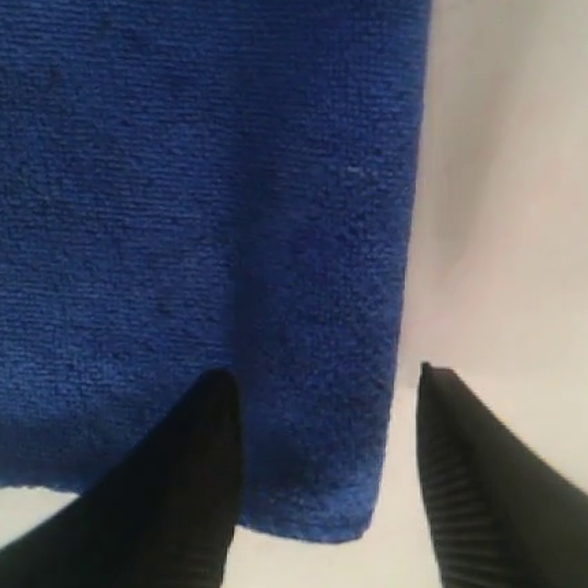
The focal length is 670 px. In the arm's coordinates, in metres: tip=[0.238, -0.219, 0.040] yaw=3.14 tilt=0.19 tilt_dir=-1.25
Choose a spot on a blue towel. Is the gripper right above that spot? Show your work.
Blue towel: pixel (151, 138)
Going straight down, the gripper lands at: (329, 398)
Offset right in the image ≈ -0.034 m
Offset up in the image ≈ 0.048 m
Image right, in the arm's axes = (cos(yaw), sin(yaw)) = (cos(3.14), sin(3.14)) = (-1.000, 0.002)
Image up, in the arm's axes = (-sin(yaw), cos(yaw)) = (-0.002, -1.000)
Move = offset right × image right + offset up × image up = -0.034 × (-1.000, 0.002) + 0.048 × (-0.002, -1.000) = (0.034, -0.048) m
New position = tip + move = (0.238, -0.219) + (0.034, -0.048) = (0.272, -0.267) m
Distance to move = √(0.034² + (-0.048)²) = 0.059 m
Lined up (within 0.02 m)? 0.059 ≥ 0.02, so no
